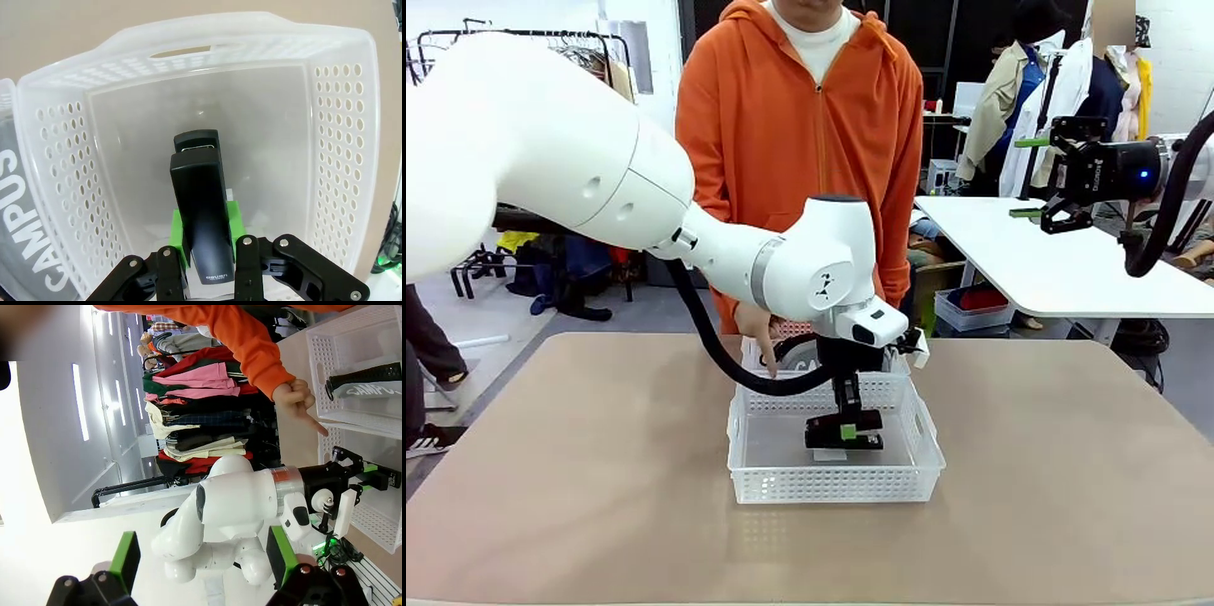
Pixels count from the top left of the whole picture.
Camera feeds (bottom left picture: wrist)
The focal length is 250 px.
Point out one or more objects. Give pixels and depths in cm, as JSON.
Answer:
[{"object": "pouch", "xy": [365, 381], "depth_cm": 33.2}]

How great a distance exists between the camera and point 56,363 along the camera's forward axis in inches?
96.79

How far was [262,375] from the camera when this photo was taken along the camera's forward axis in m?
0.504

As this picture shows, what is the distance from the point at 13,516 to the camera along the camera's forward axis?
6.228 feet

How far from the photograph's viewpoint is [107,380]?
14.587 ft

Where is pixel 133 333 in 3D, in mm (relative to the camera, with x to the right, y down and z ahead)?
(-1982, -3576, 6408)

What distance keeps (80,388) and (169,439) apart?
200.2cm

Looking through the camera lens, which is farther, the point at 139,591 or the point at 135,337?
the point at 135,337

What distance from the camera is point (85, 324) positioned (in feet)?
11.288

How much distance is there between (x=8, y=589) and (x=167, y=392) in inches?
124.00

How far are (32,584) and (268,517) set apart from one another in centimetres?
300.5

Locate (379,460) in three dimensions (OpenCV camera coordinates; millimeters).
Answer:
(382, 9, 429)

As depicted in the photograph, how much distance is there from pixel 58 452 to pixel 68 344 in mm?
1607

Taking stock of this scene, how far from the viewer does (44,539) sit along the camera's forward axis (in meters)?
1.967

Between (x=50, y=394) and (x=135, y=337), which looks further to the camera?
(x=135, y=337)

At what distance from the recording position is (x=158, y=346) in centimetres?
283.9

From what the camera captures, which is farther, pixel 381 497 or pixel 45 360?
pixel 45 360

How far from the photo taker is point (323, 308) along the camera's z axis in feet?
1.476
